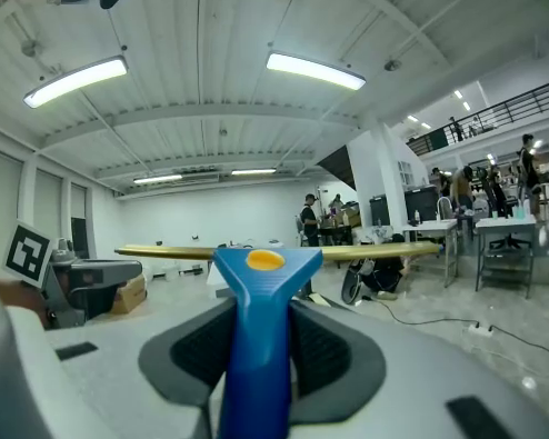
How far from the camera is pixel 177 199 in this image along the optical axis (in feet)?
14.92

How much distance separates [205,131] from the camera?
2.57m

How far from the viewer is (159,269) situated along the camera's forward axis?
14.057ft

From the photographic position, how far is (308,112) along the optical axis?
96.54 inches

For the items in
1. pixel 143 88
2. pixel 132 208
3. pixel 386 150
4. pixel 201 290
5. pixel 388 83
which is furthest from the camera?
pixel 132 208

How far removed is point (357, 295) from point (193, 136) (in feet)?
11.71

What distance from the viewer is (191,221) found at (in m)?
4.65

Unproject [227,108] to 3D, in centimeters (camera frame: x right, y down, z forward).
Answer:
(-63.8, -153.9, 201.8)

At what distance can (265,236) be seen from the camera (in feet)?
17.45

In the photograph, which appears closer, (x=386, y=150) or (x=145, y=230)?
(x=386, y=150)

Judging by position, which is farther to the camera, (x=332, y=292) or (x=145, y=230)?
(x=145, y=230)

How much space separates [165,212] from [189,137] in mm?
2798

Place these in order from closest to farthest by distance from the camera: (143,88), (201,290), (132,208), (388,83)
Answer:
1. (143,88)
2. (388,83)
3. (201,290)
4. (132,208)

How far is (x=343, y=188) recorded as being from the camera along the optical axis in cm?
610.3

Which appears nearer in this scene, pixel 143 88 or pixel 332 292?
pixel 143 88

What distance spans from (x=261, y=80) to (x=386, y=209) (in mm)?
2947

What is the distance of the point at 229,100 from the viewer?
6.450 feet

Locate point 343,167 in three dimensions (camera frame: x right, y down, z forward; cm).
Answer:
(194.2, -145.3, 440.8)

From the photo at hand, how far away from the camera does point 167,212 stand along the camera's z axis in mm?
4432

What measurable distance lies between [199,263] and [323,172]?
495.6cm

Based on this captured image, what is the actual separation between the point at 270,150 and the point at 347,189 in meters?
3.73

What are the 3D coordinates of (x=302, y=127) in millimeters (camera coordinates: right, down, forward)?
(554, -1767, 2970)

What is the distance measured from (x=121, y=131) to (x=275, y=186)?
4.37 metres
